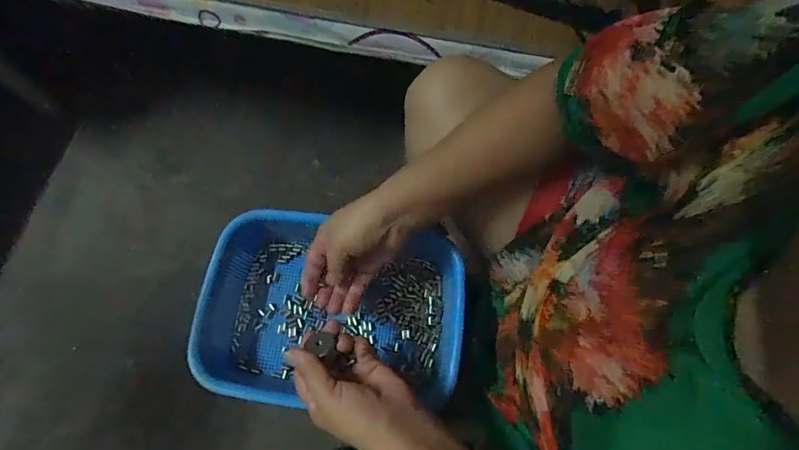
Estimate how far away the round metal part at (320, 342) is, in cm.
38.7
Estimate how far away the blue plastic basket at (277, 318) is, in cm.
49.7
